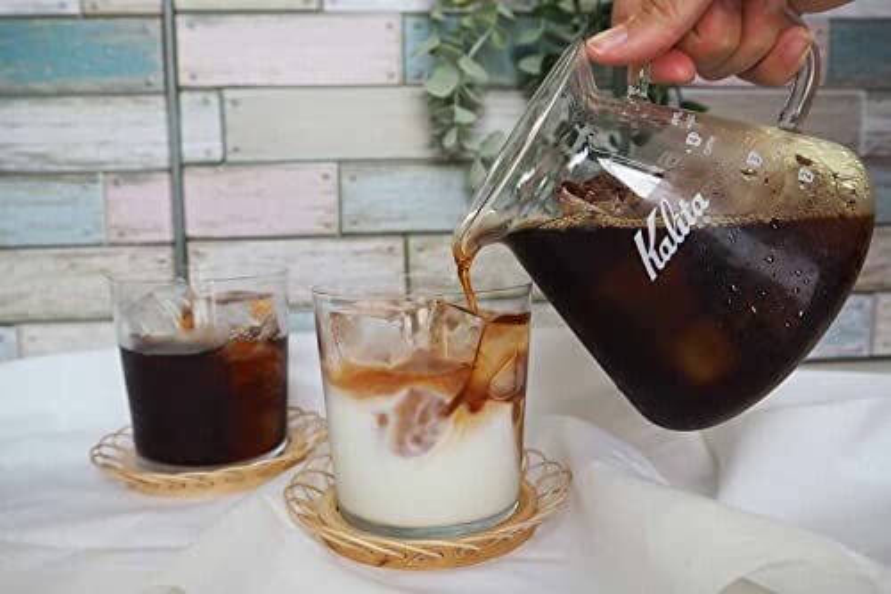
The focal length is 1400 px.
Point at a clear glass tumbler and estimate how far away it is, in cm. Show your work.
Pixel: (425, 404)
Edges: (412, 277), (437, 536)
Size in pixels = √((437 - 412)² + (536 - 277)²) = 260 px
Real size ≈ 10.1 cm
Depth = focal length × real size / size in pixels = 1400 × 10.1 / 260 = 54.4 cm
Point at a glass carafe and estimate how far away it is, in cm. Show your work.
Pixel: (676, 239)
Edges: (498, 161), (840, 307)
Size in pixels = √((840 - 498)² + (307 - 161)²) = 372 px
Real size ≈ 13.1 cm
Depth = focal length × real size / size in pixels = 1400 × 13.1 / 372 = 49.3 cm
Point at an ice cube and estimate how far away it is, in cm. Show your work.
Pixel: (373, 334)
Edges: (323, 330), (412, 336)
Size in pixels = √((412 - 323)² + (336 - 330)²) = 89 px
Real size ≈ 3.5 cm
Depth = focal length × real size / size in pixels = 1400 × 3.5 / 89 = 55.1 cm
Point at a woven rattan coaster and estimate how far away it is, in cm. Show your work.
Pixel: (425, 552)
Edges: (296, 519), (560, 505)
Size in pixels = √((560 - 296)² + (519 - 505)²) = 264 px
Real size ≈ 10.4 cm
Depth = focal length × real size / size in pixels = 1400 × 10.4 / 264 = 55.2 cm
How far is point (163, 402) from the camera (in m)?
0.636
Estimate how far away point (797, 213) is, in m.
0.483
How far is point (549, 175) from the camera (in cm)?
50.5
